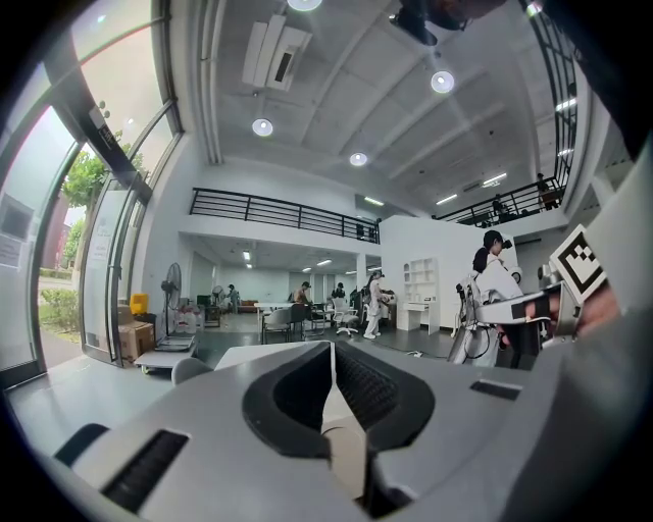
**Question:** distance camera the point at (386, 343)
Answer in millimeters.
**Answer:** Approx. 2653 mm

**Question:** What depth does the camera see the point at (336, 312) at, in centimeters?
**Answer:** Approx. 340.7 cm

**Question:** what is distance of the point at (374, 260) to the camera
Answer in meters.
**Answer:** Approx. 5.568 m

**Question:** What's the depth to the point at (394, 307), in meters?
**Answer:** Approx. 3.938 m

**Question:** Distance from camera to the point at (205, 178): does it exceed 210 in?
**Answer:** Nope

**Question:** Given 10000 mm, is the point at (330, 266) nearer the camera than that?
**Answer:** Yep

